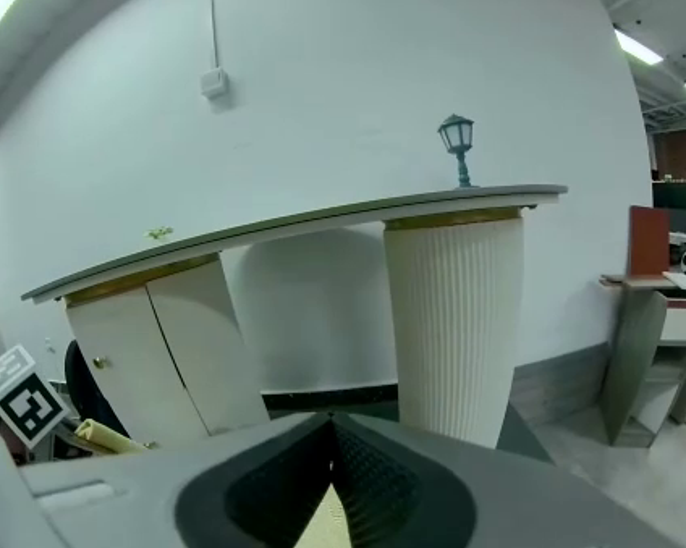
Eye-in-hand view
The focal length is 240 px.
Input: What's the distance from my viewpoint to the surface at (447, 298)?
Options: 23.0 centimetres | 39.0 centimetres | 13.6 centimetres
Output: 39.0 centimetres
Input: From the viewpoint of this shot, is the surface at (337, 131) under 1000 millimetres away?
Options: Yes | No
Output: Yes
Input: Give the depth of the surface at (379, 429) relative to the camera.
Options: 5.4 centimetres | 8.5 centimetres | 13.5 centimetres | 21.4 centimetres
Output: 8.5 centimetres
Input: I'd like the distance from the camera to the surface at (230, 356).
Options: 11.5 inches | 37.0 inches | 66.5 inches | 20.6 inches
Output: 20.6 inches
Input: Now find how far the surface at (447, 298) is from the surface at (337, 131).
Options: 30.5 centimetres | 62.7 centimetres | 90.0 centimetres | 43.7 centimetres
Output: 62.7 centimetres
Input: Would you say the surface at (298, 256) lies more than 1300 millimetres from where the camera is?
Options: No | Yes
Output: No
